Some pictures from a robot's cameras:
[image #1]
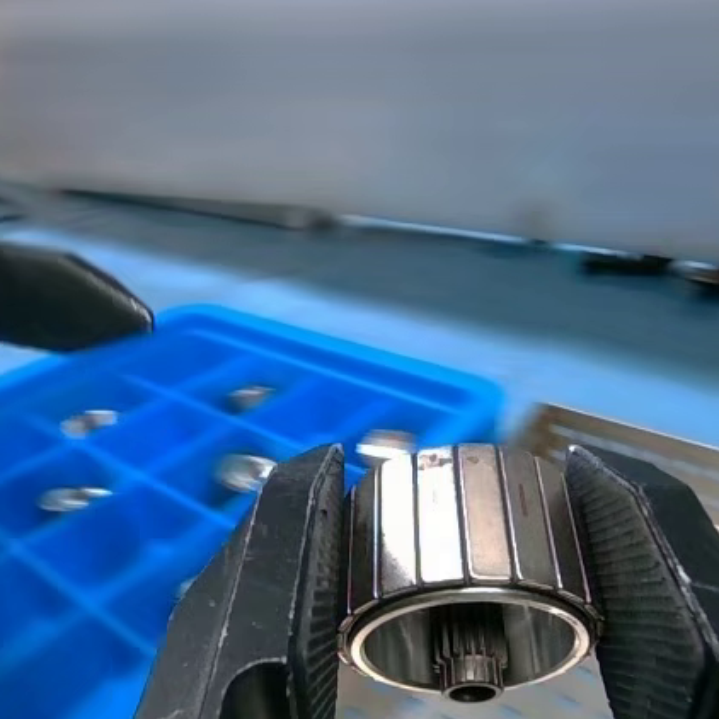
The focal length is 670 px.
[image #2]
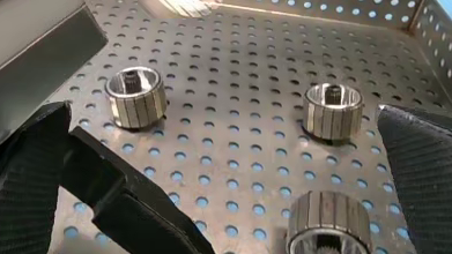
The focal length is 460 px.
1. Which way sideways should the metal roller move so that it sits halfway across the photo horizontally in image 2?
right
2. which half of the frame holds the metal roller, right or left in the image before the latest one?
right
